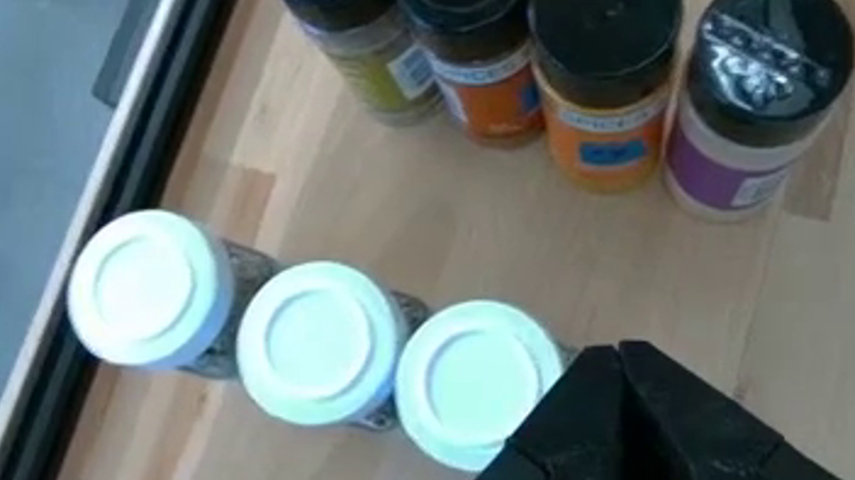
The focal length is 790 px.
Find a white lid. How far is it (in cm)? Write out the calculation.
Position in the image: (478, 369)
Edges: (417, 441), (521, 312)
Size in pixels = √((521 - 417)² + (441 - 312)²) = 166 px
Physical size ≈ 4.3 cm
Distance from the camera = focal length × physical size / size in pixels = 790 × 4.3 / 166 = 20.5 cm
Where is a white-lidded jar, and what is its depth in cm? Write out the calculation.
Position in the image: (327, 327)
Edges: (303, 423), (348, 266)
Size in pixels = √((348 - 303)² + (423 - 266)²) = 163 px
Physical size ≈ 4.4 cm
Distance from the camera = focal length × physical size / size in pixels = 790 × 4.4 / 163 = 21.3 cm
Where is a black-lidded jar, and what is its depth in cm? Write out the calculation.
Position in the image: (770, 64)
Edges: (687, 82), (828, 118)
Size in pixels = √((828 - 687)² + (118 - 82)²) = 146 px
Physical size ≈ 4.1 cm
Distance from the camera = focal length × physical size / size in pixels = 790 × 4.1 / 146 = 22.2 cm
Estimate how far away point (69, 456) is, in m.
0.368
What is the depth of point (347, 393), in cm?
21.2
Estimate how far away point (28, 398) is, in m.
0.362
